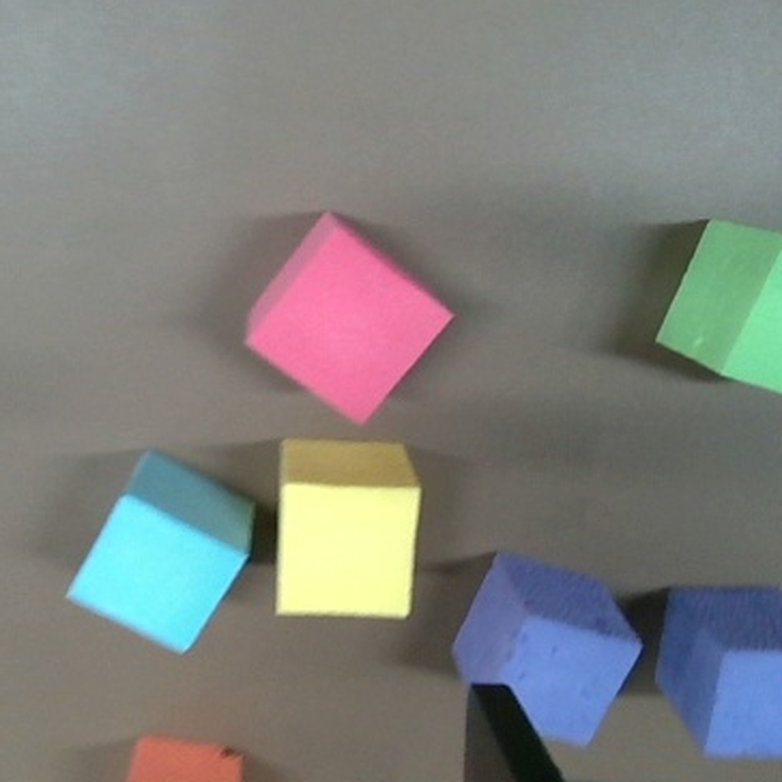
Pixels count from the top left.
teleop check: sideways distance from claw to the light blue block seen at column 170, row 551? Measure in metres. 0.037m left
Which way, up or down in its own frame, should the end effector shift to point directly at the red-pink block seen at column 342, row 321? Up
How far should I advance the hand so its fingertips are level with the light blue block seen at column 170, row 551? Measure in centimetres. 20.8cm
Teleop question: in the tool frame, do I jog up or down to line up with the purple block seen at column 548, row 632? Down
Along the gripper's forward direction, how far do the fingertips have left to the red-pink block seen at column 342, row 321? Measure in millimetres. 181mm
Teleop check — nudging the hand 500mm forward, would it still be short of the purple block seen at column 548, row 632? No
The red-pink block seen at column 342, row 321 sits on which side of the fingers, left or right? Right
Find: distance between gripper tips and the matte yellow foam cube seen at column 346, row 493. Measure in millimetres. 203mm
